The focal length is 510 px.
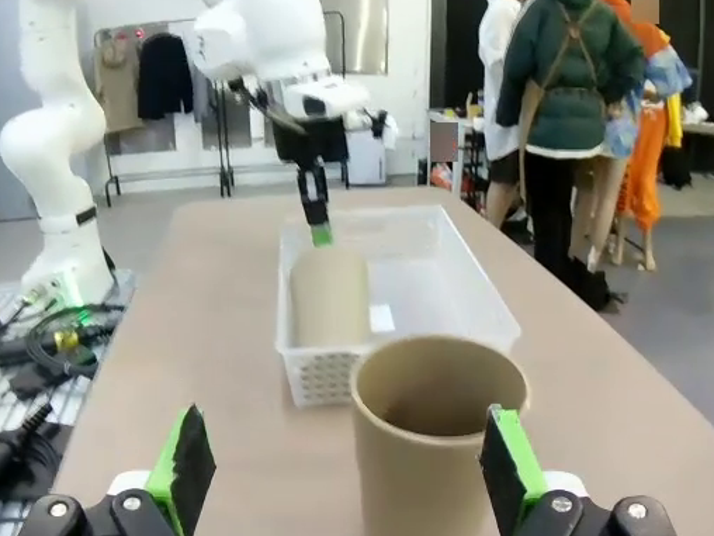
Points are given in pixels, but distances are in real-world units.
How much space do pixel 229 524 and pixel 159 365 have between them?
22.8 centimetres

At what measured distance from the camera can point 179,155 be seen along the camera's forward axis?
3919 mm

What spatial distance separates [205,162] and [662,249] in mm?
3495

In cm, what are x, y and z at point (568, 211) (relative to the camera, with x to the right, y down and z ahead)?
(91.2, -24.1, 207.2)

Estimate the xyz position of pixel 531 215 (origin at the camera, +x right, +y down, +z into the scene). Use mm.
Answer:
(746, -220, 2090)

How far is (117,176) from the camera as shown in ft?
12.745

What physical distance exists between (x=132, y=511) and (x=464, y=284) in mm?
526

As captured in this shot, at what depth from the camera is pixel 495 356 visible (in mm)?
256

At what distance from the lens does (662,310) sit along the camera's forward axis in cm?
229.1

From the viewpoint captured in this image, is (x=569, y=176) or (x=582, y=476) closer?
(x=582, y=476)

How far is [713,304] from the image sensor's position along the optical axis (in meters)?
2.304

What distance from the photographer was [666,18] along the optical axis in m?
4.073

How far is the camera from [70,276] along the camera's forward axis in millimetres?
833

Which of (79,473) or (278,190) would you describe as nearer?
(79,473)

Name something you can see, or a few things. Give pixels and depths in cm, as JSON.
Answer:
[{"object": "basket", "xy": [312, 374], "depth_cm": 42.4}]

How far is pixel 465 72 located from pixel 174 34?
2.469 m

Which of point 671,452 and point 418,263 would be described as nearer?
point 671,452

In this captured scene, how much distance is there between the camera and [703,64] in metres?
4.300
